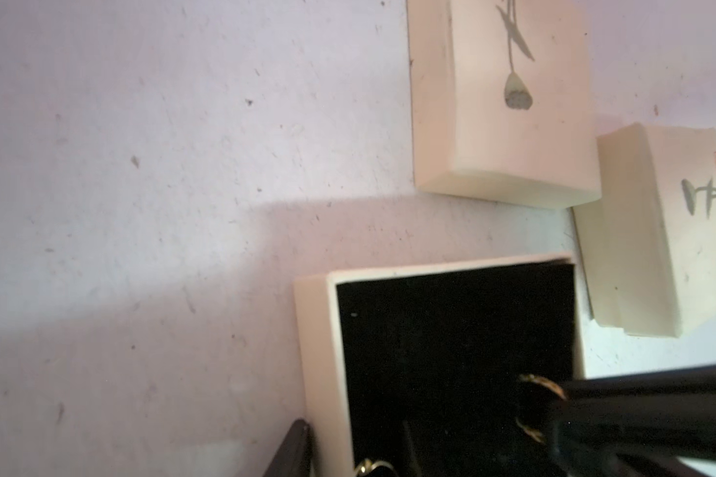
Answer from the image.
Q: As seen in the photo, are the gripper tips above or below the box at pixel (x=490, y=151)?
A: below
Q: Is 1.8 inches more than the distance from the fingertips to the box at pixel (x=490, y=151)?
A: no
